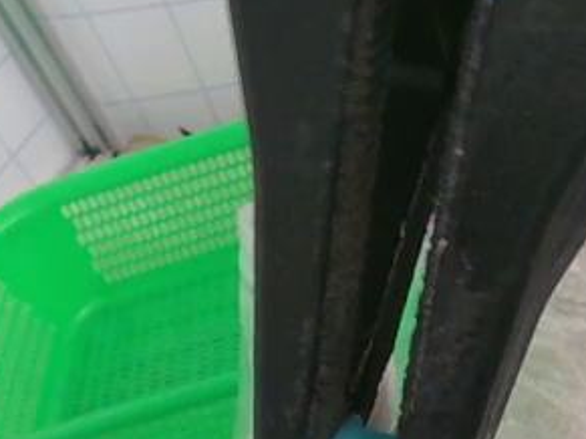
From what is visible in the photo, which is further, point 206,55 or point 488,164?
point 206,55

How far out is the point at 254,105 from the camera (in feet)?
0.218

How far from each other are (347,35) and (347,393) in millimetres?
33

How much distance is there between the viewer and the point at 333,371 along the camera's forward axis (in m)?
0.070

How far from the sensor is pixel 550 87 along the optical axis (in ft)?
0.188

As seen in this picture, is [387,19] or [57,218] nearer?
[387,19]

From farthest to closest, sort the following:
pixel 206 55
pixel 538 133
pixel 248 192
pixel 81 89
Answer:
pixel 81 89 > pixel 206 55 > pixel 248 192 > pixel 538 133

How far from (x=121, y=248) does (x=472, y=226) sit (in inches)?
23.51

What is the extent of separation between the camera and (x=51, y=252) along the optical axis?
2.063 feet

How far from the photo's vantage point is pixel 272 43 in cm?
6.5

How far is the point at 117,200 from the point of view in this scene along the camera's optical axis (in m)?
0.622

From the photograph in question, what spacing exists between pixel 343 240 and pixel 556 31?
0.024 m

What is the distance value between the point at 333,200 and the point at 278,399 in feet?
0.060

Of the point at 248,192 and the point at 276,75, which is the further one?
the point at 248,192

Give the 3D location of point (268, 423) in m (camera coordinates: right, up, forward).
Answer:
(-0.002, -0.018, 0.070)

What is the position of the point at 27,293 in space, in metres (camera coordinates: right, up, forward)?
(-0.192, -0.056, 0.612)

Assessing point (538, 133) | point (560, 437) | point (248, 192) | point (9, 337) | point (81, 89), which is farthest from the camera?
point (81, 89)

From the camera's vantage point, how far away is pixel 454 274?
62 millimetres

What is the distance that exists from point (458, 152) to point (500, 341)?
15 mm

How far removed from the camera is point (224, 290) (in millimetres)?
614

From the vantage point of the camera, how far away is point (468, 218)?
0.061 meters

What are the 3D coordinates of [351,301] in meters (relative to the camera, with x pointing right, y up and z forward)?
(0.005, -0.007, 0.070)
